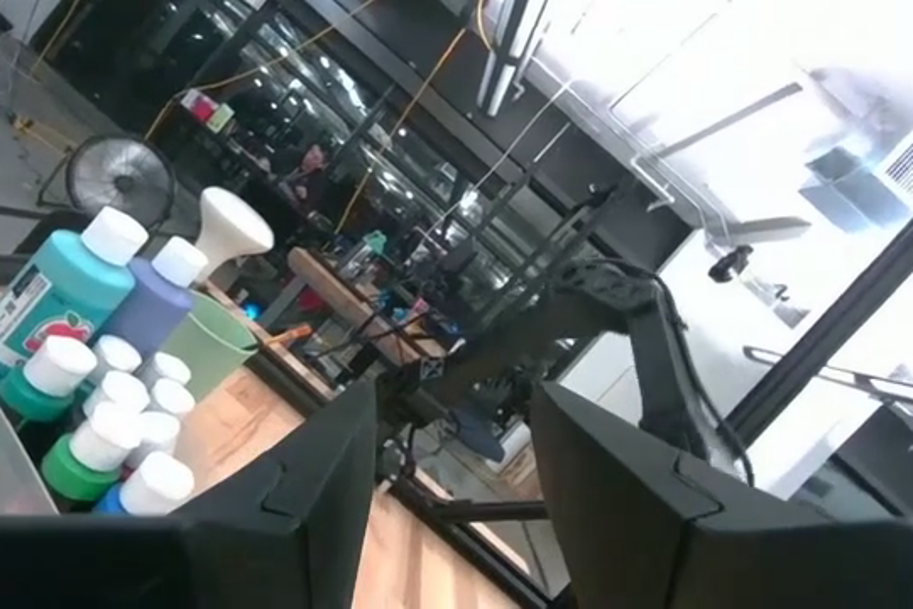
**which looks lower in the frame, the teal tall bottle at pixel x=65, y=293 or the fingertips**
In the frame, the fingertips appear lower than the teal tall bottle at pixel x=65, y=293.

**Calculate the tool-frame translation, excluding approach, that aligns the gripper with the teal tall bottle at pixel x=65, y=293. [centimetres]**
The sideways and vertical offset from the gripper's axis to the teal tall bottle at pixel x=65, y=293 is 19.5 centimetres left and 3.5 centimetres down.

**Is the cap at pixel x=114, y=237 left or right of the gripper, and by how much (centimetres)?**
The left-right offset of the cap at pixel x=114, y=237 with respect to the end effector is 17.5 centimetres left.

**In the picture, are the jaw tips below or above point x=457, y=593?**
In the picture, the jaw tips are above point x=457, y=593.

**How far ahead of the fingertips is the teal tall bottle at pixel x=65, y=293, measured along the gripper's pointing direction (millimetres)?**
Along the gripper's pointing direction, the teal tall bottle at pixel x=65, y=293 lies ahead of the fingertips by 177 millimetres.

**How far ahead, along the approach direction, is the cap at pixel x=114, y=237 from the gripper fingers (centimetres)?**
Along the tool axis, the cap at pixel x=114, y=237 sits beyond the tool tip by 19.8 centimetres.

